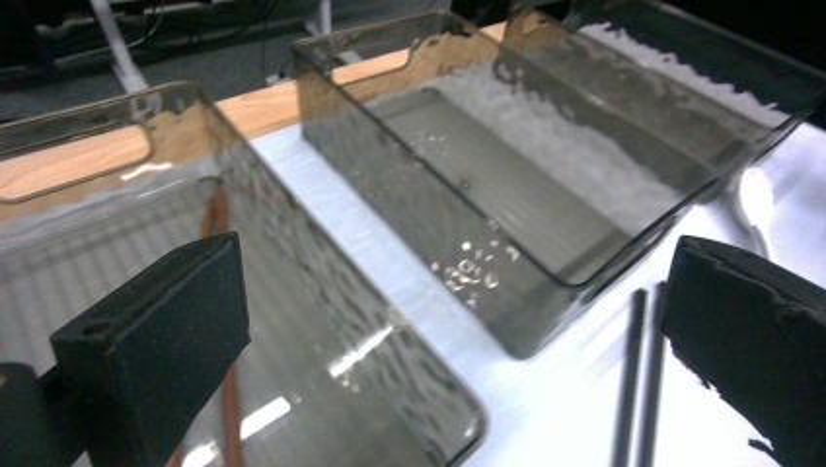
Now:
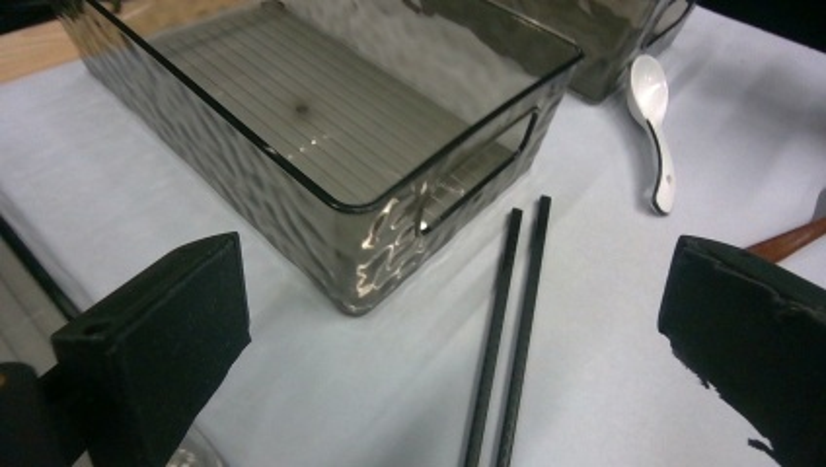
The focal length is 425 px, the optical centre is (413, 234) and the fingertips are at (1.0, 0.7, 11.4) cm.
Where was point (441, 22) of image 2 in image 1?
[589, 131]
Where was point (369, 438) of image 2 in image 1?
[539, 453]
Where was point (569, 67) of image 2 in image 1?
[707, 188]
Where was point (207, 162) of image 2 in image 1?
[412, 222]
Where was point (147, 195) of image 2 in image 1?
[355, 241]
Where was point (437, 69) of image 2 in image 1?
[576, 164]
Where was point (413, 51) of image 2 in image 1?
[557, 148]
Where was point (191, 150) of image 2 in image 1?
[398, 211]
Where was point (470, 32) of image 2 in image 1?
[615, 143]
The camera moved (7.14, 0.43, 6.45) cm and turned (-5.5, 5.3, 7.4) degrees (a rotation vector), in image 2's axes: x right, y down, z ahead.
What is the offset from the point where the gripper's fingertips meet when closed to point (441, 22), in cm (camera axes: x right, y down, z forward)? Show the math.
In image 1: (589, 131)
Lens distortion: small
Corrected for the turn = (589, 131) rotated by (5.5, -5.3, -7.4) degrees = (532, 71)
Shift in x = 532 - 441 = 91 px
Pixels from centre = 532 - 413 = 119 px
Depth = (focal length * move right - pixels from centre * move ahead) / shift = (425 * 7.14 - 119 * 6.45) / 91 = (3034.5 - 767.55) / 91 = 2266.95 / 91 = 24.9 cm
Right of the camera = (x - centre x) * depth / focal length = (441 - 413) * 24.9 / 425 = 1.6 cm
Down from the camera = (y - centre y) * depth / focal length = (22 - 234) * 24.9 / 425 = -12.4 cm
From the fingertips = (right, down, depth) - fingertips = (1.6, -12.4, 24.9) - (1.0, 0.7, 11.4) = (0.6, -13.1, 13.5) cm
Between the fingers? no
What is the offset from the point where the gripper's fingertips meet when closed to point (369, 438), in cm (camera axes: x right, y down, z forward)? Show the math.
In image 1: (539, 453)
Lens distortion: small
Corrected for the turn = (539, 453) rotated by (5.5, -5.3, -7.4) degrees = (516, 385)
Shift in x = 516 - 369 = 147 px
Pixels from centre = 516 - 413 = 103 px
Depth = (focal length * move right - pixels from centre * move ahead) / shift = (425 * 7.14 - 103 * 6.45) / 147 = (3034.5 - 664.35) / 147 = 2370.15 / 147 = 16.1 cm
Right of the camera = (x - centre x) * depth / focal length = (369 - 413) * 16.1 / 425 = -1.7 cm
Down from the camera = (y - centre y) * depth / focal length = (438 - 234) * 16.1 / 425 = 7.7 cm
From the fingertips = (right, down, depth) - fingertips = (-1.7, 7.7, 16.1) - (1.0, 0.7, 11.4) = (-2.7, 7.0, 4.7) cm
Between the fingers? no
